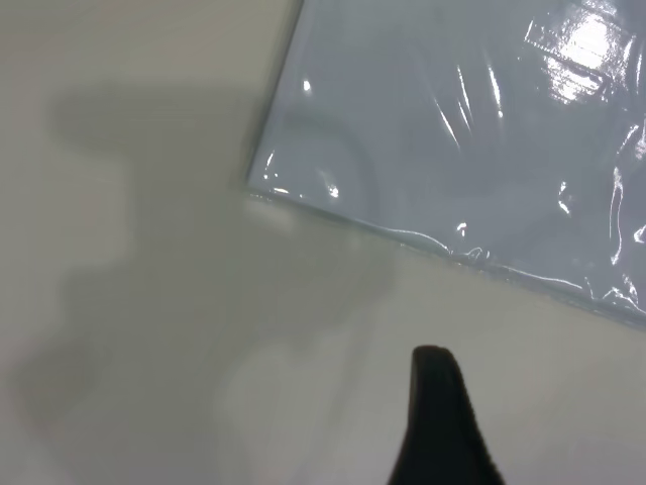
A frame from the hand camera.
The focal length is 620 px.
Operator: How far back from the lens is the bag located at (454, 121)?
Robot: about 31.2cm
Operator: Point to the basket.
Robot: I don't see any basket in this image.
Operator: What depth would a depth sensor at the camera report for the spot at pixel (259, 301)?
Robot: about 30.4cm
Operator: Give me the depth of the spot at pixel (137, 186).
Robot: about 28.4cm
